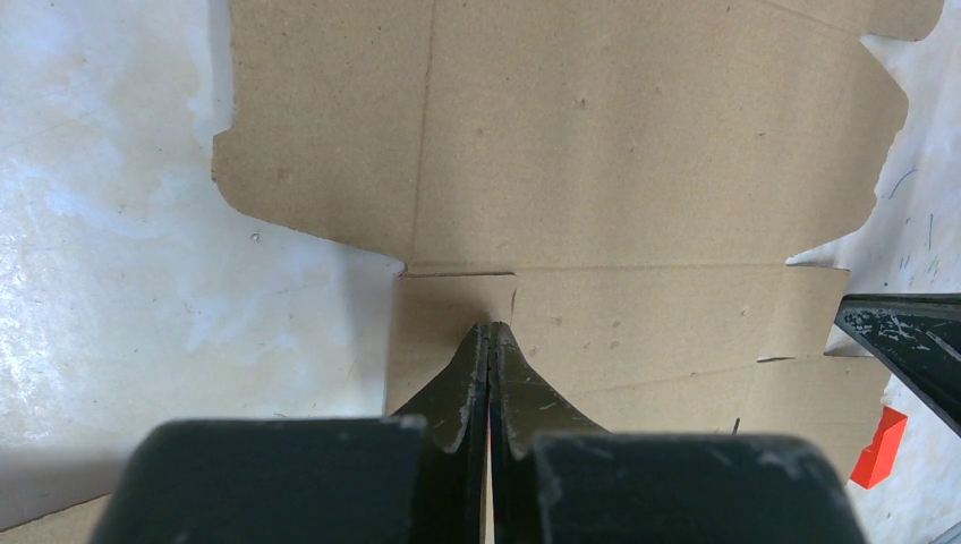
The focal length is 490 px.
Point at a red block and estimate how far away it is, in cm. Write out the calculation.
Location: (875, 461)
Opposite edges: (864, 486), (900, 413)
Span in the image = √((900 - 864)² + (486 - 413)²) = 81 px
Real span ≈ 5.3 cm
Distance = focal length · real span / span in the image = 490 · 5.3 / 81 = 32.1 cm
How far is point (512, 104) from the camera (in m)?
0.134
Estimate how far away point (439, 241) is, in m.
0.138
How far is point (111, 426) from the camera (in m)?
0.117
